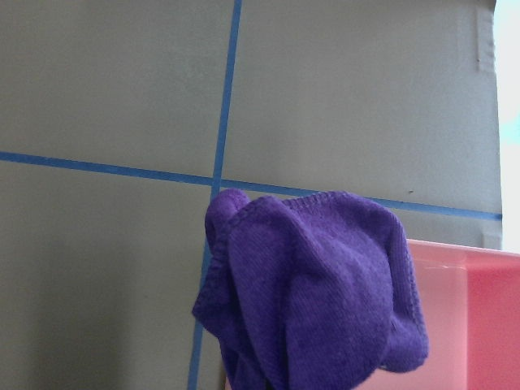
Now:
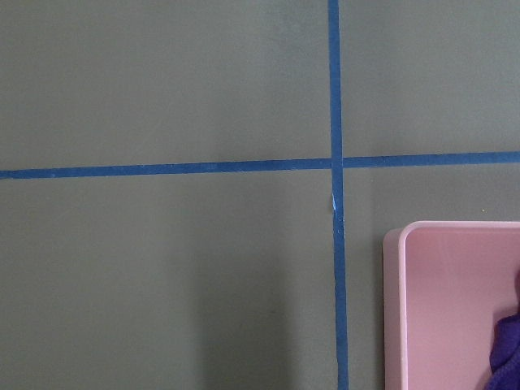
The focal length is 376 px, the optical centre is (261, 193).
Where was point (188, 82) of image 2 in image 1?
[104, 96]
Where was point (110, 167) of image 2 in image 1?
[13, 152]
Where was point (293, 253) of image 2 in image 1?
[171, 248]
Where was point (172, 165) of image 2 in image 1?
[75, 160]
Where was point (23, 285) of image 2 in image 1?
out of view
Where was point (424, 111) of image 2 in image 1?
[283, 156]
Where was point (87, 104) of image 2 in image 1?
[1, 93]
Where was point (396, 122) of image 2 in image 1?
[263, 160]
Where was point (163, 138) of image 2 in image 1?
[71, 136]
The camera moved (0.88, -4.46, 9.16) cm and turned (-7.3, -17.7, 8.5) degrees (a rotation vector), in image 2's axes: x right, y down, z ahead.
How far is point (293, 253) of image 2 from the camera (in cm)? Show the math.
Match in image 1: (171, 248)
Lens distortion: small
With the camera's turn undone = (171, 248) rotated by (7.3, 17.7, -8.5) degrees = (294, 203)
Parallax in y = 203 − 253 = -50 px
Pixels from centre = 203 − 193 = 10 px
Depth = (focal length × move down − pixels from centre × move ahead) ÷ parallax = (376 × (-4.46) − 10 × 9.16) ÷ (-50) = (-1676.96 − 91.6) ÷ (-50) = -1768.56 ÷ (-50) = 35.4 cm
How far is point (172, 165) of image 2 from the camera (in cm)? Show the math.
Match in image 1: (75, 160)
Lens distortion: small
With the camera's turn undone = (75, 160) rotated by (7.3, 17.7, -8.5) degrees = (196, 134)
Parallax in y = 134 − 165 = -31 px
Pixels from centre = 134 − 193 = -59 px
Depth = (focal length × move down − pixels from centre × move ahead) ÷ parallax = (376 × (-4.46) − (-59) × 9.16) ÷ (-31) = (-1676.96 − (-540.44)) ÷ (-31) = -1136.52 ÷ (-31) = 36.7 cm
